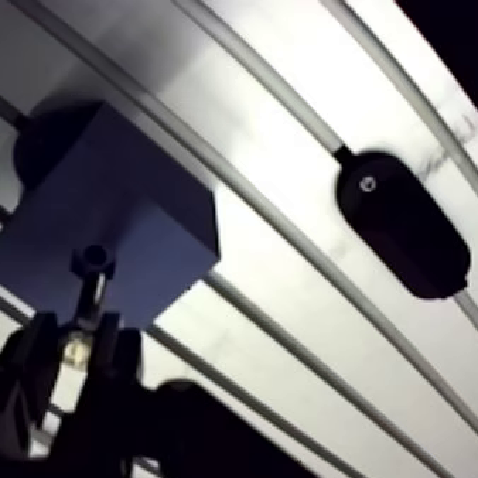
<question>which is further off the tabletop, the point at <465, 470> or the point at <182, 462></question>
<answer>The point at <182, 462> is higher.</answer>
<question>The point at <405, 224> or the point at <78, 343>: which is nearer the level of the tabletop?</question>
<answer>The point at <405, 224> is lower.</answer>
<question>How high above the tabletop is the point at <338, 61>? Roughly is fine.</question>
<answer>Its height is 0 cm.</answer>
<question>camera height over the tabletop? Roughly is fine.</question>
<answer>It's 26 cm up.</answer>
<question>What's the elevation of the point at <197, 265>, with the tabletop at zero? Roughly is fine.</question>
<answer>Its height is 7 cm.</answer>
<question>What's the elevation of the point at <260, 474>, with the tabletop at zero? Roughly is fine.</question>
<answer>It's 20 cm up.</answer>
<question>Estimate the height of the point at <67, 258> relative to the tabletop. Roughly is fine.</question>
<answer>It's 7 cm up.</answer>
